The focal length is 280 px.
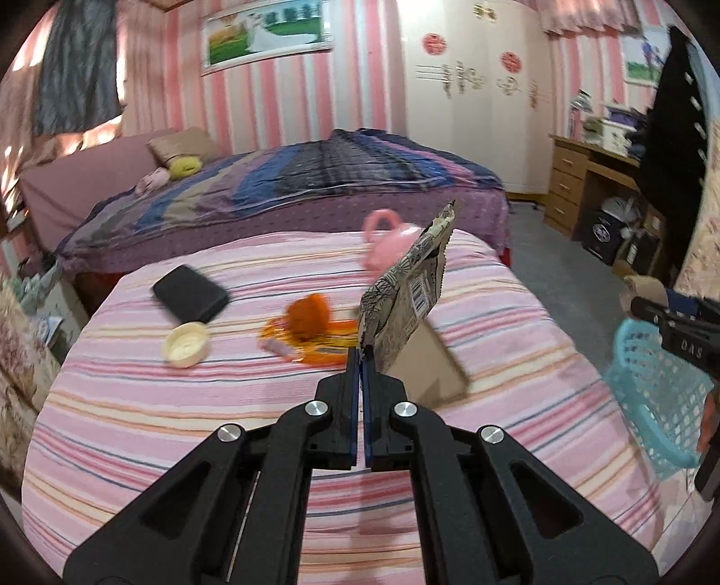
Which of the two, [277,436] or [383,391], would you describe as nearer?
[277,436]

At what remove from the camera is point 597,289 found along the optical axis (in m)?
1.101

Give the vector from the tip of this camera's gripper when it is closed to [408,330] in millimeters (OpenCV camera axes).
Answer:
(26, -12, 15)

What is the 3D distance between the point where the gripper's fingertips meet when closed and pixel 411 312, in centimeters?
3.5

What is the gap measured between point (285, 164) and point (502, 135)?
197.7cm

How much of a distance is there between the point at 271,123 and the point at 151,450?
2845 mm

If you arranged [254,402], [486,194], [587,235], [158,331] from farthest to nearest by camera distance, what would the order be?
[587,235] → [486,194] → [158,331] → [254,402]

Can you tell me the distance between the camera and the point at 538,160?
2.096m

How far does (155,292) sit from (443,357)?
0.415 metres

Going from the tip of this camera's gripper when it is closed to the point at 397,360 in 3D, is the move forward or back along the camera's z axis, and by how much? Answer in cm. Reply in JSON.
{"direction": "forward", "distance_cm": 12.4}

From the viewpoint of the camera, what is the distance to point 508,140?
2.007 metres

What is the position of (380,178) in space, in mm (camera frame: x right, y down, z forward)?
(66, -357, 873)

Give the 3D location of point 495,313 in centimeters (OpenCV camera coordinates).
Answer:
(15.4, 3.1, 28.9)

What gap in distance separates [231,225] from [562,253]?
1827 millimetres

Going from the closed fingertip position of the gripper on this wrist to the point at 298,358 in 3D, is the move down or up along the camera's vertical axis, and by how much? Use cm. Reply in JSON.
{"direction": "down", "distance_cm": 3.7}

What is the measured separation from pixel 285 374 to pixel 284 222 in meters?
0.688

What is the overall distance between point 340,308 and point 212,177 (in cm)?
128.9

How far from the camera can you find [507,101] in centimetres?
180.5

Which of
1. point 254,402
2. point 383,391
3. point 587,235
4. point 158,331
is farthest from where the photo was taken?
point 587,235

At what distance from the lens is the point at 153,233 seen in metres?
0.807

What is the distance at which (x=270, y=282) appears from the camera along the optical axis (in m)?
0.374

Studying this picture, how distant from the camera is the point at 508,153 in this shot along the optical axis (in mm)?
2076

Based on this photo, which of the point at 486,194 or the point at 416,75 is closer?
the point at 486,194

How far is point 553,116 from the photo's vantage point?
6.067ft

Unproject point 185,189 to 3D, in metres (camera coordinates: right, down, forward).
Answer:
(-0.794, -0.441, 1.028)

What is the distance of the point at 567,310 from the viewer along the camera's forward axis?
1001mm
